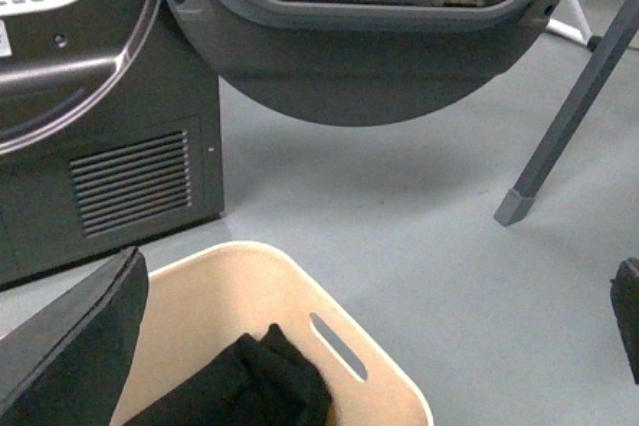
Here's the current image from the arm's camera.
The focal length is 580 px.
<question>Lateral offset, tool tip to the garment near (232, 415)? Answer in metres. Roughly is fine.</question>
<answer>left 0.09 m</answer>
<question>So how far away from us is the garment near (232, 415) in this picture? Answer in metres. Roughly is fine.</question>
<answer>0.48 m</answer>
